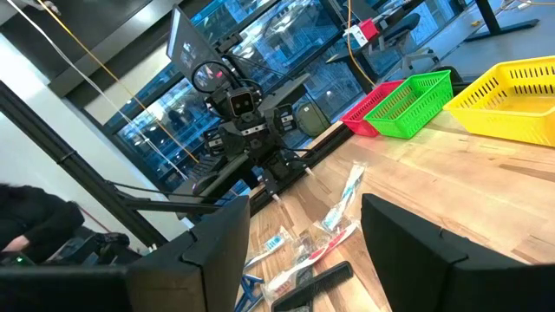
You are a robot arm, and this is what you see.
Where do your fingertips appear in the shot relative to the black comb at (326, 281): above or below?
Above

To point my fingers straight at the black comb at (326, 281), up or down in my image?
Down

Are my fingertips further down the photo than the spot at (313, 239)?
No

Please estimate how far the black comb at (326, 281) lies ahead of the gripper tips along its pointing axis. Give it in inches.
About 7.7 in

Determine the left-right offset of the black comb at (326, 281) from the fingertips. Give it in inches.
Right 1.9 in

